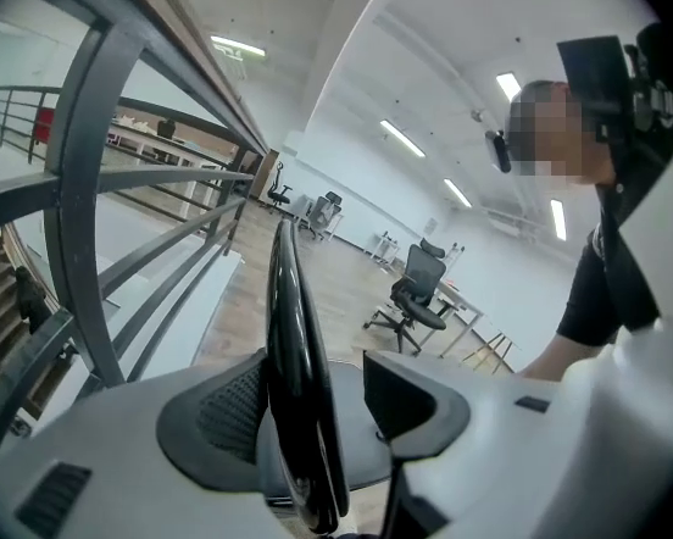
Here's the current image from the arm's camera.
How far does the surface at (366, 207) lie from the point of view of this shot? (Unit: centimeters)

Close to 541.2 cm.

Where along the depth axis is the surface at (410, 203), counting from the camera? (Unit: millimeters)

Somewhere near 5631 mm.

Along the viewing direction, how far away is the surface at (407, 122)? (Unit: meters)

Somewhere near 3.488 m.

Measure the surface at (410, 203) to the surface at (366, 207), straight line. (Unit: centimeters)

Just about 154.3 cm.

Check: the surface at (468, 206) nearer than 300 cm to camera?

nope

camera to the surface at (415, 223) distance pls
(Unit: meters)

6.004 m, roughly.

